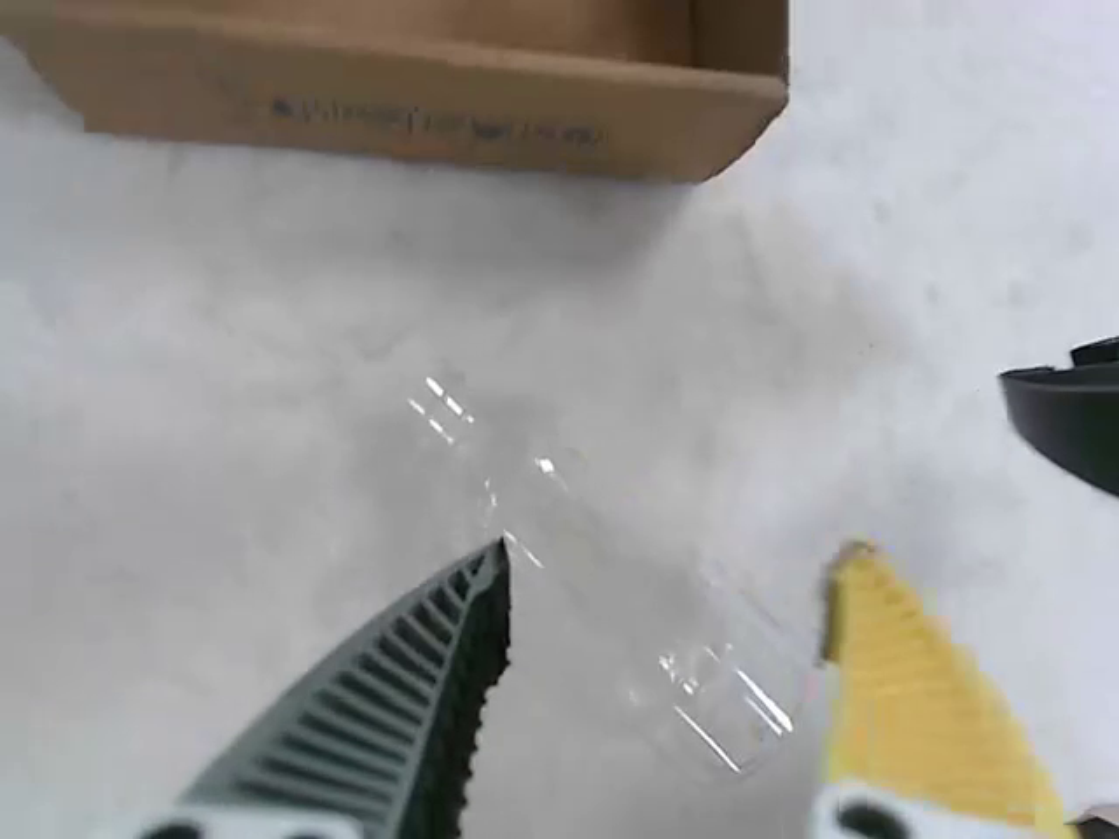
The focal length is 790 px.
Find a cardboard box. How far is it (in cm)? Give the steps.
Position in the image: (420, 114)
Edges: (56, 91), (787, 91)
Size in the image = 787 - 56 = 731 px
Actual size ≈ 15.6 cm
Depth = focal length × actual size / size in the image = 790 × 15.6 / 731 = 16.9 cm
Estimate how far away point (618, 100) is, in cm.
17.0
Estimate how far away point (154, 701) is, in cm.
18.4
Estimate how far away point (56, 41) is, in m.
0.15
